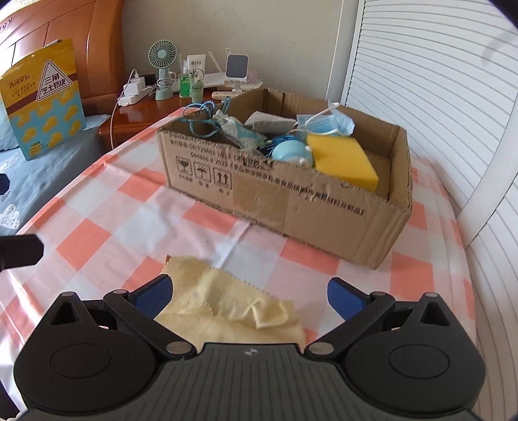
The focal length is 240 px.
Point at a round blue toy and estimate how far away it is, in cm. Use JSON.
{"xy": [291, 154], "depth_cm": 24.1}
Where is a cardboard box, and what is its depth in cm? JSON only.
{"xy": [291, 201], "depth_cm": 20.1}
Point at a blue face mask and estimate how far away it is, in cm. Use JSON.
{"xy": [327, 121], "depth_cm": 31.2}
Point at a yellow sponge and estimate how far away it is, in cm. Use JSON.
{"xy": [340, 159], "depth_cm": 25.3}
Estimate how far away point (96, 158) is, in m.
0.594
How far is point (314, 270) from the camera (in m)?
0.212
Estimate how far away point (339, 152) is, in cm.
26.3
